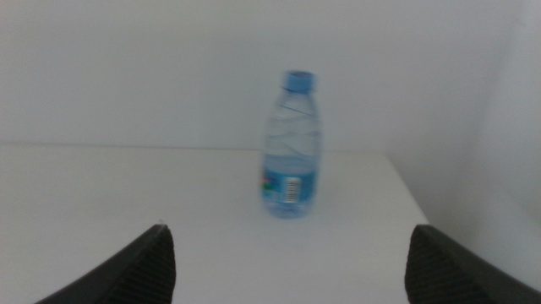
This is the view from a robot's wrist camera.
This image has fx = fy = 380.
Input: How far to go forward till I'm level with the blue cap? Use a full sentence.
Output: Along the gripper's pointing direction, the blue cap lies ahead of the fingertips by 11.0 inches.
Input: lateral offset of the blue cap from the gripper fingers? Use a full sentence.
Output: The left/right gap between the gripper fingers and the blue cap measures 0.9 inches to the right.
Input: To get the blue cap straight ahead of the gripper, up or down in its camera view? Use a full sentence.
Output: In the camera picture, the jaws need to travel toward the blue cap by going up.
